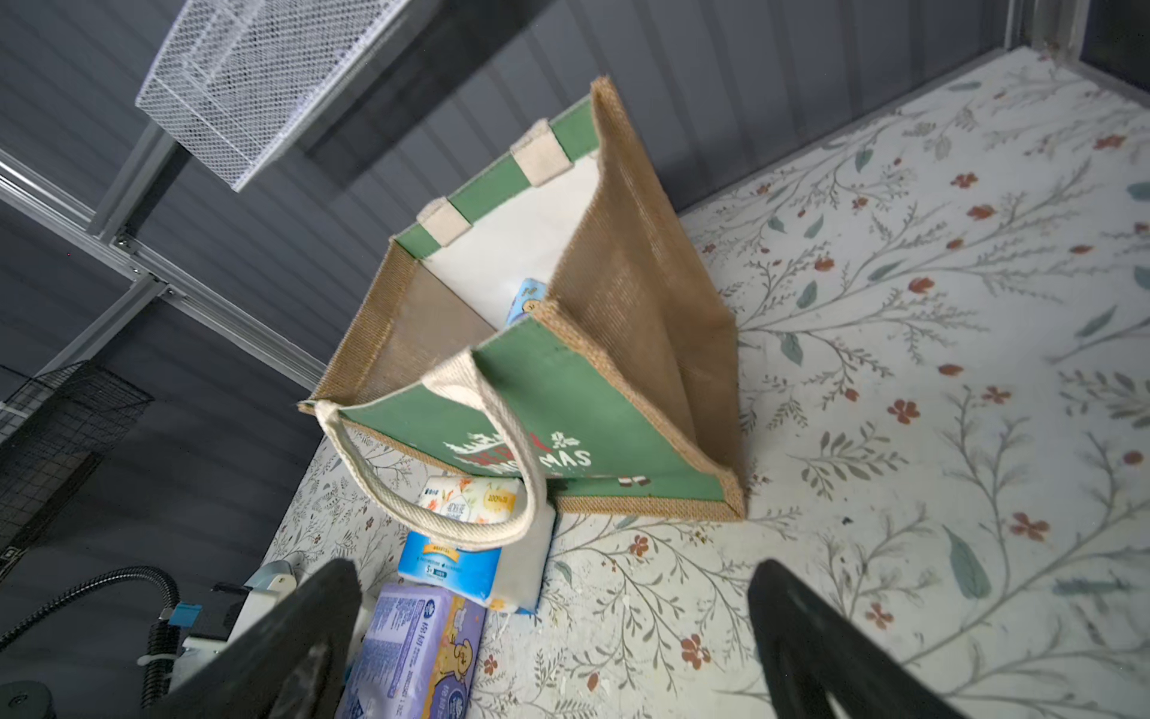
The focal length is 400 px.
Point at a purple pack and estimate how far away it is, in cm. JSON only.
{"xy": [413, 672], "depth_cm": 31.4}
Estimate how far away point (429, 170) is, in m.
0.56
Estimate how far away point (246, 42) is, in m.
0.38
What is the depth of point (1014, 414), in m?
0.24
